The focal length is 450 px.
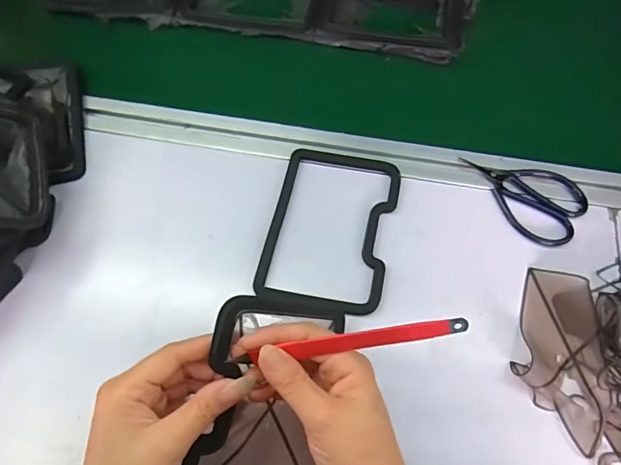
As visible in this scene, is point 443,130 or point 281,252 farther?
point 443,130

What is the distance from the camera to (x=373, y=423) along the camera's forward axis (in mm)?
249

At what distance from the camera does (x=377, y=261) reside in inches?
14.92

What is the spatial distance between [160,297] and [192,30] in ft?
1.022

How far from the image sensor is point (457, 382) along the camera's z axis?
0.339 m

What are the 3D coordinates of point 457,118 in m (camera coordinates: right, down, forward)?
(0.312, -0.242, 0.932)

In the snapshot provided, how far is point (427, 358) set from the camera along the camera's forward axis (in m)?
0.344

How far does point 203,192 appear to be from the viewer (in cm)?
41.4

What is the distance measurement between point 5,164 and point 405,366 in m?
0.353

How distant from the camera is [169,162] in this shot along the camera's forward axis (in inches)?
16.90

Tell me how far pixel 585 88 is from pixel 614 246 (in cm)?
52.7

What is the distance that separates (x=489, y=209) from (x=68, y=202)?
1.252ft

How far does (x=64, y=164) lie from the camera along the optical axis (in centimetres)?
41.9

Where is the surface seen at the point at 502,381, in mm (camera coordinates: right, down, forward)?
(149, 116, 340)

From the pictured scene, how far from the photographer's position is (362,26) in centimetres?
50.9

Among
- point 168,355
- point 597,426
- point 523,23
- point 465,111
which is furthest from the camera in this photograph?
point 465,111

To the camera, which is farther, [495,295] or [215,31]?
[215,31]

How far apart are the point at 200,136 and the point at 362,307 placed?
9.17 inches

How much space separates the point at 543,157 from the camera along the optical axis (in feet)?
2.796

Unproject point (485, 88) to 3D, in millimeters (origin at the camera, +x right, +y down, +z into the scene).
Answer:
(354, -292, 887)

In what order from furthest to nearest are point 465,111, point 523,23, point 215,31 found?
point 465,111 → point 523,23 → point 215,31

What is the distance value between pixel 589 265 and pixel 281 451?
0.295m

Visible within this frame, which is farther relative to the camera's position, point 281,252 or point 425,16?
point 425,16
